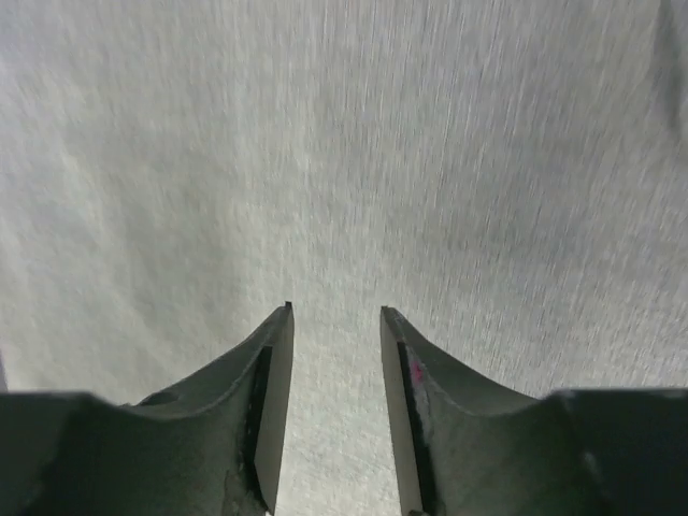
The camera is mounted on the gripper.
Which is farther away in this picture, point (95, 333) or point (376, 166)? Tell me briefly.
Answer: Point (95, 333) lies farther out.
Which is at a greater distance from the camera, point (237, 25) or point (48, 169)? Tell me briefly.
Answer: I think point (48, 169).
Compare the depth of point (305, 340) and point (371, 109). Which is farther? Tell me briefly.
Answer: Farther: point (305, 340)
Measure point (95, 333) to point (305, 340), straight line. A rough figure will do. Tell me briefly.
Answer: ~17 centimetres
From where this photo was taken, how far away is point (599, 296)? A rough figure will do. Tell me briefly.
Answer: About 16 centimetres.
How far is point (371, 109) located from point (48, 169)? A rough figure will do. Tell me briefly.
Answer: Approximately 21 centimetres.
